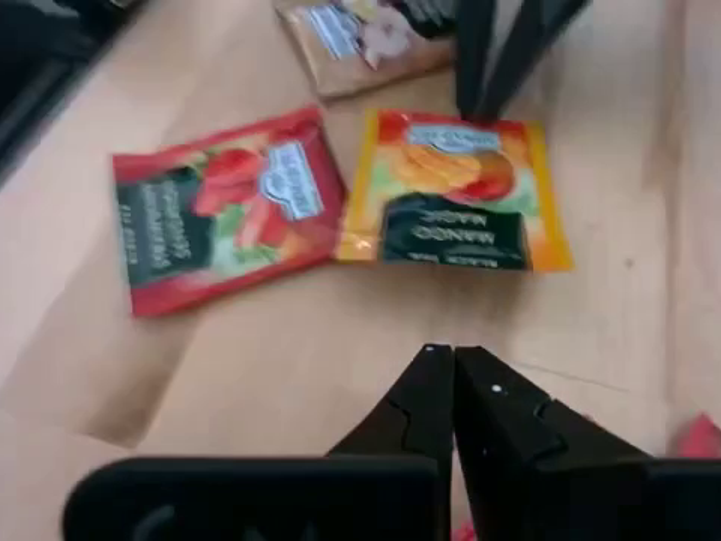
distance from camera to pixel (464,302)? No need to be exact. 15 cm
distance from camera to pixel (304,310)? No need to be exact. 15 cm
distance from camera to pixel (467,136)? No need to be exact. 18 cm
